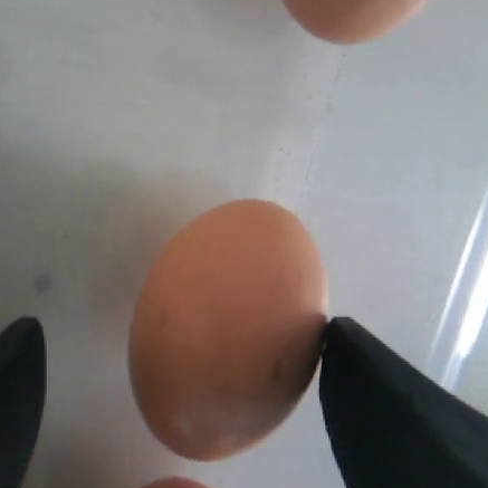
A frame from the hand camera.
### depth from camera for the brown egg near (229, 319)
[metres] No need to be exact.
0.11 metres.

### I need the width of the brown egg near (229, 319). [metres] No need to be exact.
0.04 metres.

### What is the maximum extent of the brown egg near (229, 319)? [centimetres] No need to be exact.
6 centimetres.

